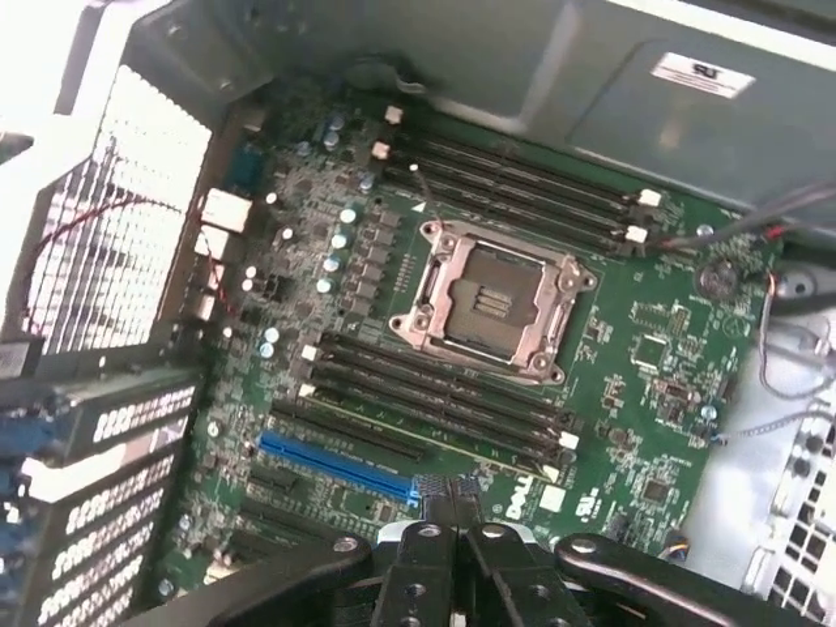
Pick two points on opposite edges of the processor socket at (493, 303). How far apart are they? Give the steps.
Actual size ≈ 8.4 cm
Endpoints: (421, 281), (566, 325)
Apparent size = √((566 − 421)² + (325 − 281)²) = 152 px
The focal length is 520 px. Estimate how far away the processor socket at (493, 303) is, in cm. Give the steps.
Depth = focal length × actual size ÷ apparent size = 520 × 8.4 ÷ 152 = 28.7 cm
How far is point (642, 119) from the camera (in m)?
0.226
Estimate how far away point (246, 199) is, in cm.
29.1
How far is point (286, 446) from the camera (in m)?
0.289
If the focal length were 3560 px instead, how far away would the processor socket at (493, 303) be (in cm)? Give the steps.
Depth = focal length × actual size ÷ apparent size = 3560 × 8.4 ÷ 152 = 196.7 cm
